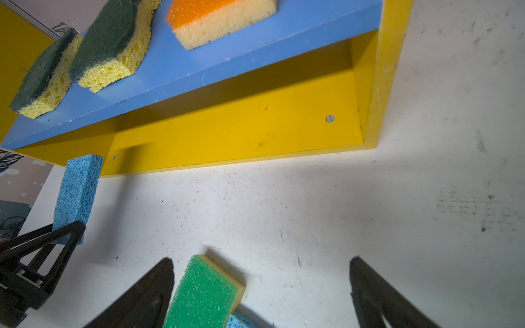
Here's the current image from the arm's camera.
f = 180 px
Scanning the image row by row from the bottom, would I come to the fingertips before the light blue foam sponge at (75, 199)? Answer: Yes.
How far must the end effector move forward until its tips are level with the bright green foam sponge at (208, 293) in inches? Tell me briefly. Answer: Still 2.0 inches.
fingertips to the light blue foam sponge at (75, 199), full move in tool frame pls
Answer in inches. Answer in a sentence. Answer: Shift 10.4 inches left, 3.1 inches down and 6.0 inches forward.
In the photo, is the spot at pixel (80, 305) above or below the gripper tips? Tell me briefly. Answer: In the photo, the spot at pixel (80, 305) is below the gripper tips.
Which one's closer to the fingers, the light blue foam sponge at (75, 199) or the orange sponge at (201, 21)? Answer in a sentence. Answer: My pick is the orange sponge.
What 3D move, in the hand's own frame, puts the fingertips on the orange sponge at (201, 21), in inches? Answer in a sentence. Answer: In the end effector's frame, the offset from the fingertips to the orange sponge at (201, 21) is 1.4 inches left, 4.3 inches up and 3.0 inches forward.
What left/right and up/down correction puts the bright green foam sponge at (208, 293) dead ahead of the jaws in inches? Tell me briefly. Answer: Roughly 2.1 inches left and 4.6 inches down.
